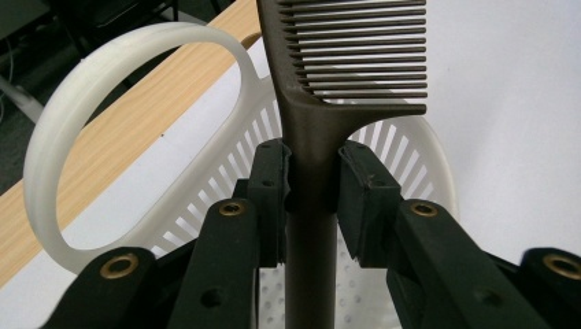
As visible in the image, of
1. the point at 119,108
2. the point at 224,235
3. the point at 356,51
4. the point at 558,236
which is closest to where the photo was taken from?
the point at 224,235

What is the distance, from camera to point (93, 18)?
79.8 centimetres

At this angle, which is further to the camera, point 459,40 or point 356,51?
point 459,40

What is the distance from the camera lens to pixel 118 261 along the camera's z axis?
0.060 meters

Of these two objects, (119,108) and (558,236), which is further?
(119,108)

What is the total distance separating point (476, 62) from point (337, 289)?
0.217 m

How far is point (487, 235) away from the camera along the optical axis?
0.175 metres

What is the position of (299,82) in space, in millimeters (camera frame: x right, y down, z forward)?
(3, -27, 97)

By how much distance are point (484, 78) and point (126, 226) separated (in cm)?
29.3

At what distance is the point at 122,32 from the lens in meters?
0.841

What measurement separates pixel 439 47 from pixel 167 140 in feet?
0.801

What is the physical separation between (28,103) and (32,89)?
0.162m

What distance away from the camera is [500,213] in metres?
0.181

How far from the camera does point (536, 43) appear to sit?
251 millimetres

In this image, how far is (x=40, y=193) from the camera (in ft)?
0.220

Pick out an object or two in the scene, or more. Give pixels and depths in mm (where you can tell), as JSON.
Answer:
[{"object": "white slatted basket", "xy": [137, 124], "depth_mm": 284}, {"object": "dark brown comb", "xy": [322, 103]}]

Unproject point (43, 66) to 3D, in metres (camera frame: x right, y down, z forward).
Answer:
(-1.174, -0.466, 1.399)

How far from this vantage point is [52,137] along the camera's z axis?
0.214 feet
